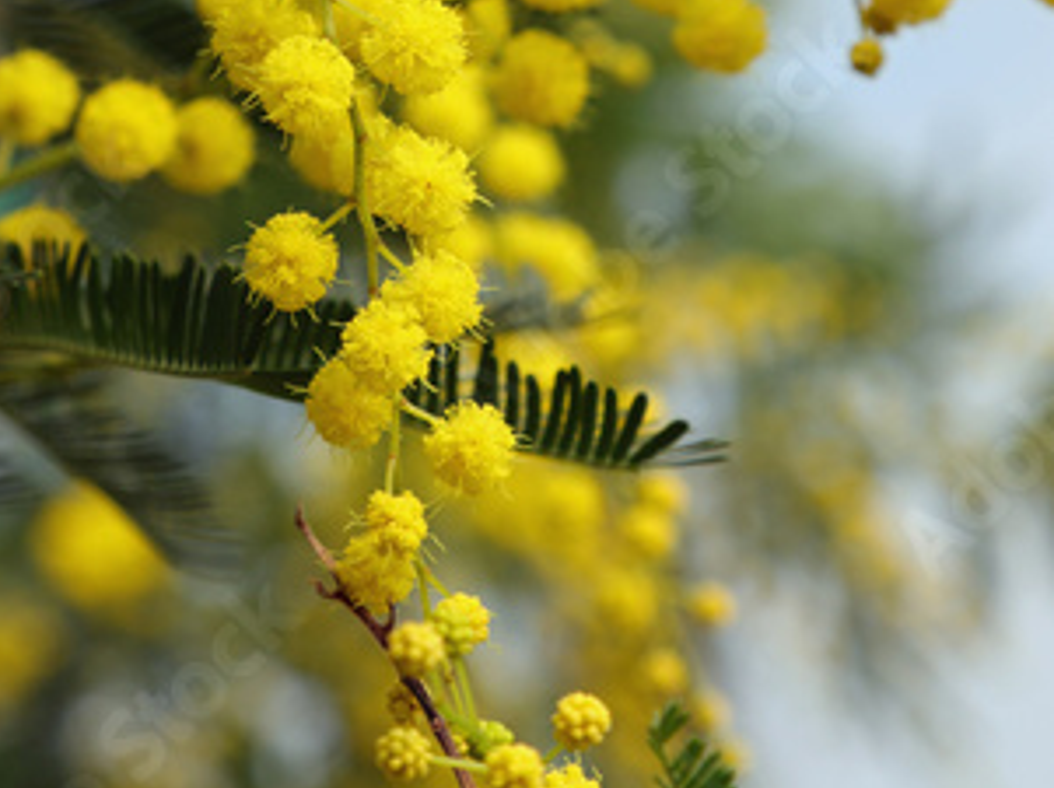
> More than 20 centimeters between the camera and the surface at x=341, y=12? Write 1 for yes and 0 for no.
1
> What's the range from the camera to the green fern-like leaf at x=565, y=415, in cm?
Roughly 27.8 centimeters from the viewpoint.
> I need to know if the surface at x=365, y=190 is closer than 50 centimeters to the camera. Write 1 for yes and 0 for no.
1
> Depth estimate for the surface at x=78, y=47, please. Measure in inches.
It's about 14.0 inches away.
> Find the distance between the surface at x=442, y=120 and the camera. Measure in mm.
Around 329 millimeters.
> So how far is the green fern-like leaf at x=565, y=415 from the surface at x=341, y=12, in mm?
They're about 43 millimeters apart.
